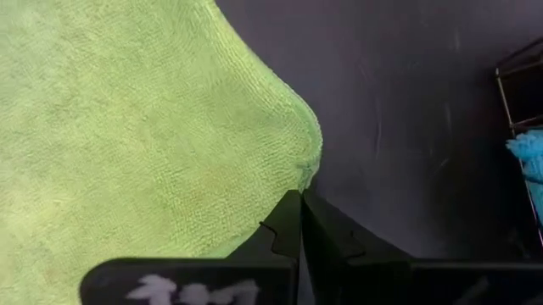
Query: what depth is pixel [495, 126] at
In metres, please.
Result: 0.151 m
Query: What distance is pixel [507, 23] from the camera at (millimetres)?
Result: 153 mm
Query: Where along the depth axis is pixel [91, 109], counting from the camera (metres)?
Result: 0.143 m
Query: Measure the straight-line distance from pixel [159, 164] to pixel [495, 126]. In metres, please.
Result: 0.182 m
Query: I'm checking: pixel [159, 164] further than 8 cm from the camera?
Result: yes
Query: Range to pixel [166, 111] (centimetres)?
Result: 13.9 cm
